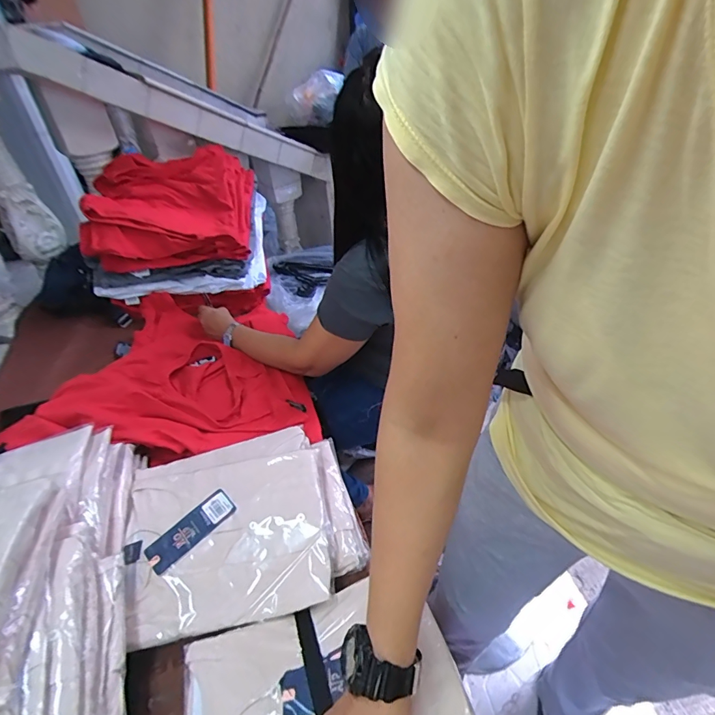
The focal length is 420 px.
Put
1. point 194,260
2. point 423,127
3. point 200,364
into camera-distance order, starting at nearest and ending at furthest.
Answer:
point 423,127, point 200,364, point 194,260

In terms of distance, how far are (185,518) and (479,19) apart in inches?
24.03

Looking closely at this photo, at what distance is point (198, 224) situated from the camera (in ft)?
4.10

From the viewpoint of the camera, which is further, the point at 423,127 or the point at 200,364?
the point at 200,364

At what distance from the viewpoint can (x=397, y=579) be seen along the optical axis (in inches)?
13.71

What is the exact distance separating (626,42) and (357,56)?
185.1cm

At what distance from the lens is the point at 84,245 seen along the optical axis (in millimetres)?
950

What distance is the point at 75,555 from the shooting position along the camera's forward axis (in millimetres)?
460

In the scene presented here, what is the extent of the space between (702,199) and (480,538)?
49.6cm

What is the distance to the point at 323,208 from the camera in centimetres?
170.5

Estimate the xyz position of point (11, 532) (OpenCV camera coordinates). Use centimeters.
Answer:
(-34.1, 17.3, 41.3)

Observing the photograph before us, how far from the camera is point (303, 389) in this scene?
87.1cm

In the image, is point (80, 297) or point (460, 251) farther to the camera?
point (80, 297)

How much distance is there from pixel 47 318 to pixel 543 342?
1151 millimetres

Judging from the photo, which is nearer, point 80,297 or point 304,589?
point 304,589

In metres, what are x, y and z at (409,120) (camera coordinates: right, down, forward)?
(0.025, -0.113, 0.200)

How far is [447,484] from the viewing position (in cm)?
34.1

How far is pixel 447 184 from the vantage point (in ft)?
0.69

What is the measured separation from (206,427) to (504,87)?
2.343 feet

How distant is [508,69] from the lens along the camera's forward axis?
0.17 m

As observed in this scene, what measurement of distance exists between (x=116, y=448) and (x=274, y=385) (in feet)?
1.02

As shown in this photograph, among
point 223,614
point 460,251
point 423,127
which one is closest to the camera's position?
point 423,127

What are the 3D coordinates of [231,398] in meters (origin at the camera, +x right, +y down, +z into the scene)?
(-0.255, 0.084, 0.850)
